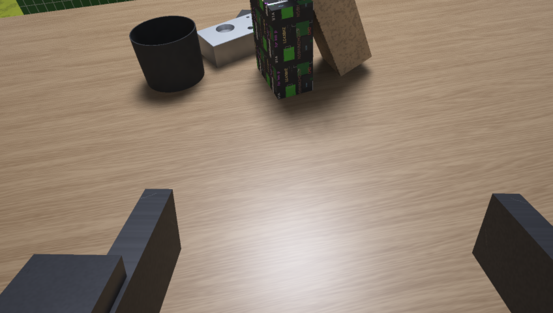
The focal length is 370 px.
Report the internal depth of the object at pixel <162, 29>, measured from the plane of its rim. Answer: 65 millimeters.
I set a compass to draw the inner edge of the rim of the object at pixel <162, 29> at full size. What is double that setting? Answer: 81 millimeters.
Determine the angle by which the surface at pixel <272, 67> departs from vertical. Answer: 0 degrees.
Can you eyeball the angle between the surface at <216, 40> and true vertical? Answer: 90 degrees.
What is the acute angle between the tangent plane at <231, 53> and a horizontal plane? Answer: 90 degrees.
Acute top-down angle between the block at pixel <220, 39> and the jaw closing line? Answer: 35 degrees.
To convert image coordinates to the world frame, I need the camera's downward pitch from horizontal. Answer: 44 degrees.
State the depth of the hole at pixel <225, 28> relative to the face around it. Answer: 8 millimeters.
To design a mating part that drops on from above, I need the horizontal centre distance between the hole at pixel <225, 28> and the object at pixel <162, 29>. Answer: 97 millimeters.
